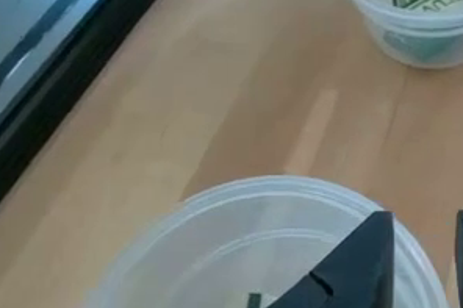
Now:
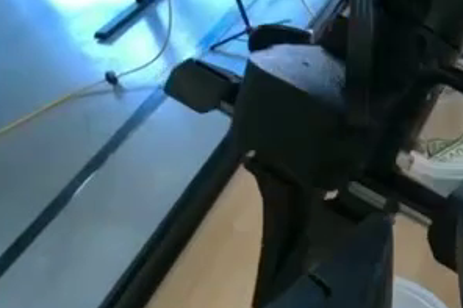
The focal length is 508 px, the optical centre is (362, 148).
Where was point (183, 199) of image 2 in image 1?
[44, 66]
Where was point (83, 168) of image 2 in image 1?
[14, 47]
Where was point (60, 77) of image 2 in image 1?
out of view
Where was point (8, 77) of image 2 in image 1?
out of view
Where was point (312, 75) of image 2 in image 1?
out of view
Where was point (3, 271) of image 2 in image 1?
out of view
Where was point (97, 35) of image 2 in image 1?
out of view
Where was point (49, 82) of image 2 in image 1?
out of view
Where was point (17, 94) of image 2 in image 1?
out of view
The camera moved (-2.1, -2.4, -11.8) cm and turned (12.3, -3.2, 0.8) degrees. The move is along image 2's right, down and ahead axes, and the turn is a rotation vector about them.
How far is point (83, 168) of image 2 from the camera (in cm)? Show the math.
In image 1: (14, 47)
Lens distortion: too large to triangulate
Depth ≈ 187.7 cm
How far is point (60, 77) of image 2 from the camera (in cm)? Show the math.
In image 1: out of view, so can't triangulate
Depth ≈ 241.3 cm
